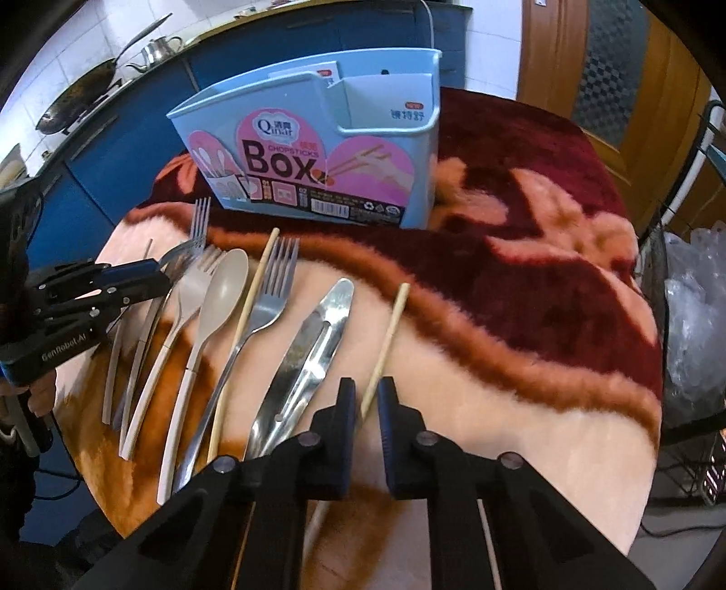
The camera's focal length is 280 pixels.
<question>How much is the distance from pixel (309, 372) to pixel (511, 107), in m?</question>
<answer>Estimated: 0.401 m.</answer>
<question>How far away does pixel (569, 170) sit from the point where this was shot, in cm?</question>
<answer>Approximately 18.4 cm.</answer>
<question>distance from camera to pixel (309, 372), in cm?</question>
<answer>About 13.4 cm from the camera.</answer>
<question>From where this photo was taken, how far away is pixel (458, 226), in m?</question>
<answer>The camera is 0.186 m from pixel (458, 226).</answer>
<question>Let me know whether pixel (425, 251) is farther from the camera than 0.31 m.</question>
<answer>No.</answer>
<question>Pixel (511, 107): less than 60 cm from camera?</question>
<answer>Yes.</answer>
